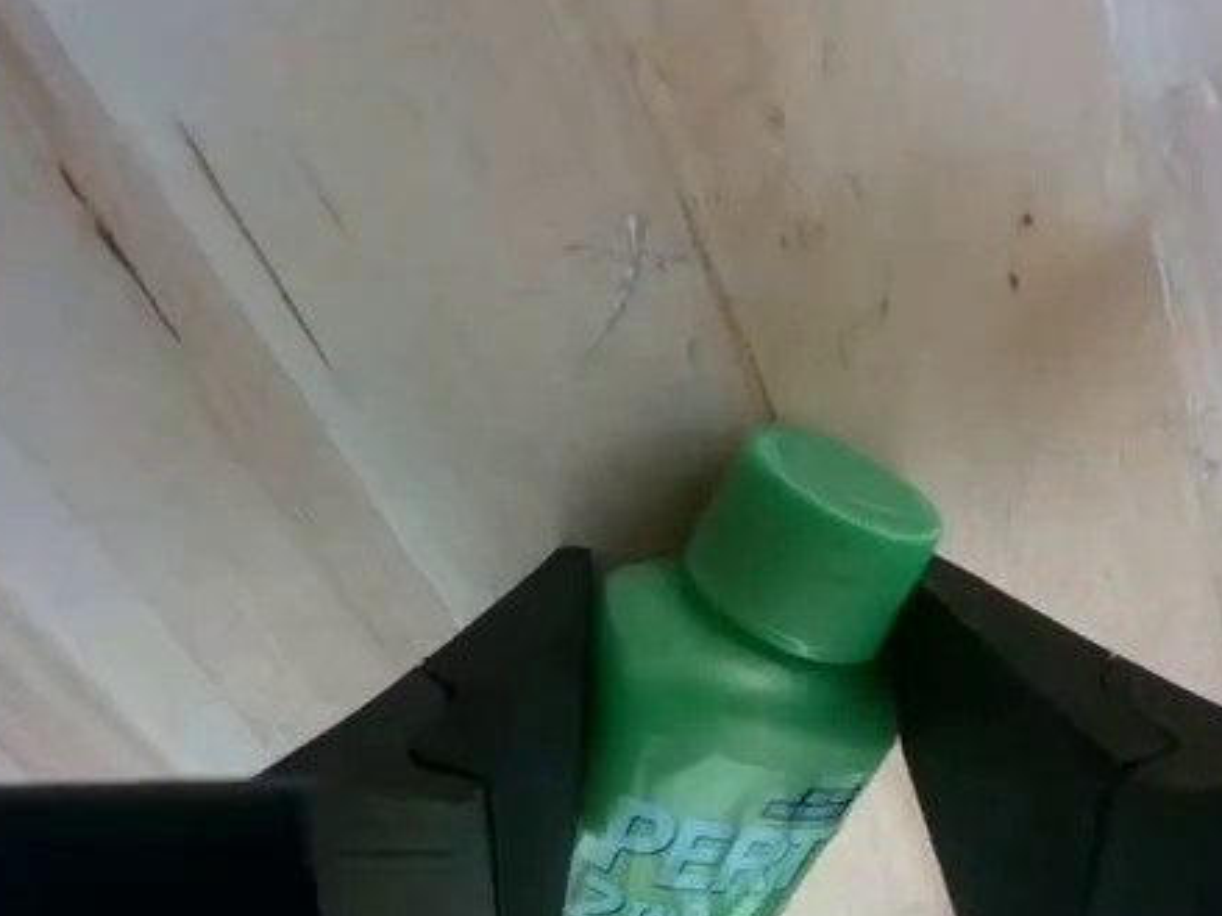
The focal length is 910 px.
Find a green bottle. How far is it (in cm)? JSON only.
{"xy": [744, 714], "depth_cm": 8.5}
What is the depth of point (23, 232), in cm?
8.1
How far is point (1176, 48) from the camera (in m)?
0.08
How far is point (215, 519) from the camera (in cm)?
9.5
